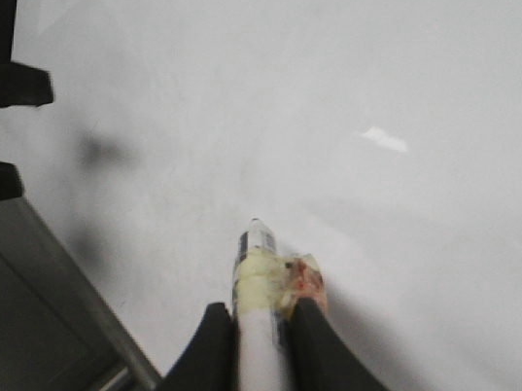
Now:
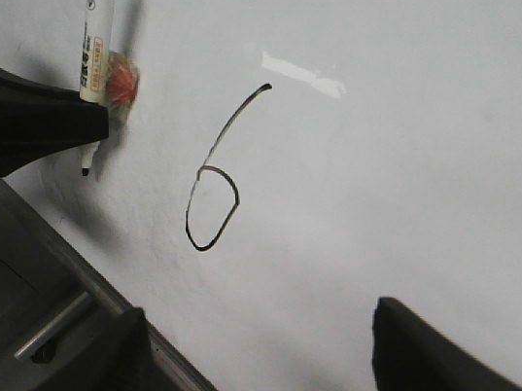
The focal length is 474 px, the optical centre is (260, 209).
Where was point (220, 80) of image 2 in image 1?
[303, 170]
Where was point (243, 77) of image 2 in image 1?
[331, 168]
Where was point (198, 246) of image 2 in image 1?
hidden
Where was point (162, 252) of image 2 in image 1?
hidden
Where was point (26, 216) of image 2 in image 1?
[87, 297]
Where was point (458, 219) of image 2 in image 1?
out of view
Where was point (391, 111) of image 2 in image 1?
out of view
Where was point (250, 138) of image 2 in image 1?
[338, 237]
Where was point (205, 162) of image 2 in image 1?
hidden
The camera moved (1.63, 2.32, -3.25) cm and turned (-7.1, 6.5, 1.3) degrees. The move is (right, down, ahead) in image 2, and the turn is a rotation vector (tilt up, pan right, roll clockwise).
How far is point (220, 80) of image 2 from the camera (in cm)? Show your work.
Match in image 1: (303, 170)
Lens distortion: small
Corrected for the turn = (303, 170) rotated by (7.1, -6.5, -1.3) degrees = (248, 110)
Parallax in y = 110 − 80 = 30 px
Pixels from centre = 110 − 209 = -99 px
Depth = (focal length × move down − pixels from centre × move ahead) / parallax = (474 × 2.32 − (-99) × (-3.25)) / 30 = (1099.68 − 321.75) / 30 = 777.93 / 30 = 25.9 cm
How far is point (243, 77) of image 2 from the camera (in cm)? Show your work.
Match in image 1: (331, 168)
Lens distortion: small
Corrected for the turn = (331, 168) rotated by (7.1, -6.5, -1.3) degrees = (276, 108)
Parallax in x = 276 − 243 = 33 px
Pixels from centre = 276 − 260 = 16 px
Depth = (focal length × move right − pixels from centre × move ahead) / parallax = (474 × 1.63 − 16 × (-3.25)) / 33 = (772.62 − (-52)) / 33 = 824.62 / 33 = 25.0 cm
